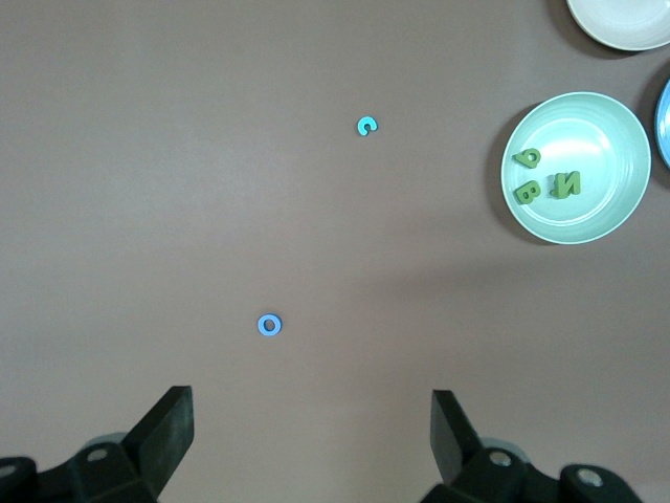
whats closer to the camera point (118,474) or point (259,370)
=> Point (118,474).
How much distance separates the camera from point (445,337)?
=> 59.8 centimeters.
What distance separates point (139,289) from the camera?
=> 58.9 centimeters.
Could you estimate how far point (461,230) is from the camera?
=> 57.3 centimeters.
